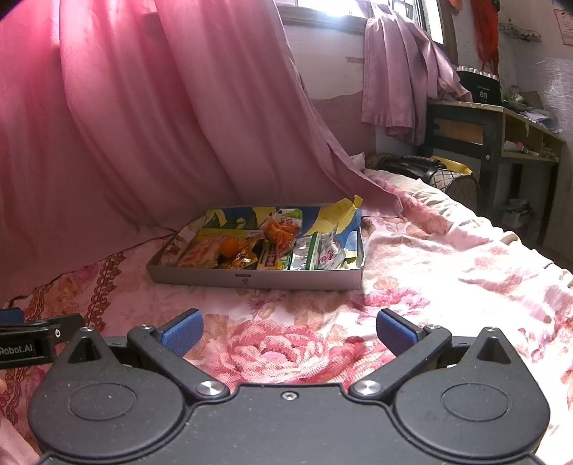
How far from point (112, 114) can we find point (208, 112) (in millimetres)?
225

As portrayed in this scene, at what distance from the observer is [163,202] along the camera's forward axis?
0.590m

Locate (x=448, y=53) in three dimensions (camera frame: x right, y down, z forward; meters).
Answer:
(0.703, -0.858, 0.788)

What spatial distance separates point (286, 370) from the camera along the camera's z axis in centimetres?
26.8

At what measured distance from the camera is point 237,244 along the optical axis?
0.444m

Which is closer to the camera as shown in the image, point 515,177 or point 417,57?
point 417,57

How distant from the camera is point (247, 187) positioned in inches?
24.94

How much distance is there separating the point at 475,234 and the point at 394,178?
0.862 feet

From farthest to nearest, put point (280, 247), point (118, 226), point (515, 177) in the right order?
1. point (515, 177)
2. point (118, 226)
3. point (280, 247)

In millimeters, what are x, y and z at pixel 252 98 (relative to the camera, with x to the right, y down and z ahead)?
(-87, -347, 552)

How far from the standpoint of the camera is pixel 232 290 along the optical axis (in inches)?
15.34

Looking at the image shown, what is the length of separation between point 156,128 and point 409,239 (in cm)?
60.0

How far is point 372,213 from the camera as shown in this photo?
541 mm

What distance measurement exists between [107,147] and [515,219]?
78.24 inches

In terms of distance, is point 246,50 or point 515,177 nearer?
point 246,50

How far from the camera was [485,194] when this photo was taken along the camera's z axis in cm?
65.5

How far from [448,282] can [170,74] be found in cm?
72.6

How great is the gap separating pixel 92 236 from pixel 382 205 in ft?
2.224

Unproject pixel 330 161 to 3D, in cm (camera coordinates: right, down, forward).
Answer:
(9.5, -19.9, 60.0)

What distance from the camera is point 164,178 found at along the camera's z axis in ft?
1.900

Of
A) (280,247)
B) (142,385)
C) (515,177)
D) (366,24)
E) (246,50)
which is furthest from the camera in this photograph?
(515,177)

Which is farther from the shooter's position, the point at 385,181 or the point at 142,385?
the point at 385,181

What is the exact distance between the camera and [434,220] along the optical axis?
45.1cm
